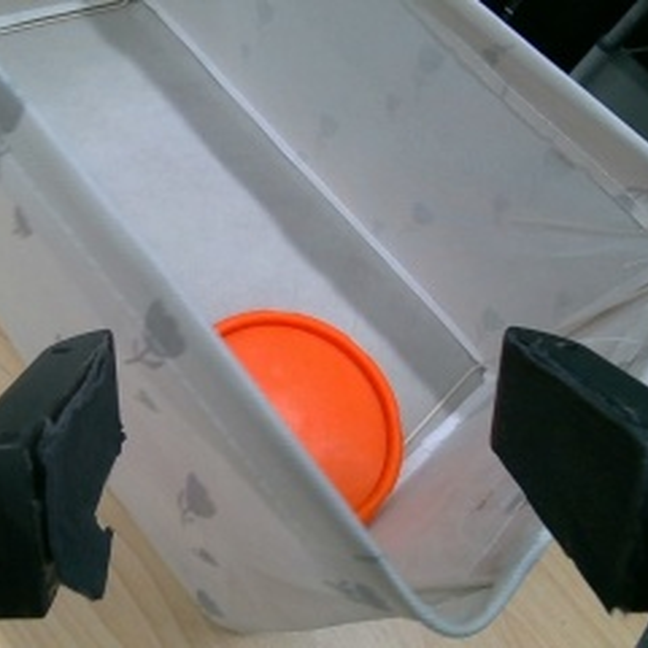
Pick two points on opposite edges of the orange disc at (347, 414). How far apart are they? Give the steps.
Real size ≈ 12.5 cm
Edges: (268, 311), (396, 478)
Size in pixels = √((396 - 268)² + (478 - 311)²) = 210 px
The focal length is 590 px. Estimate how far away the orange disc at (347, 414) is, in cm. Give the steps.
Distance from the camera = focal length · real size / size in pixels = 590 · 12.5 / 210 = 35.1 cm
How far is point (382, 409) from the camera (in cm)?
35.5
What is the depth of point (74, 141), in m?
0.433
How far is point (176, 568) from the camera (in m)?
0.304
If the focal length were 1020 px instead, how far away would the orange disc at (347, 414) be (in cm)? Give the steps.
Distance from the camera = focal length · real size / size in pixels = 1020 · 12.5 / 210 = 60.7 cm
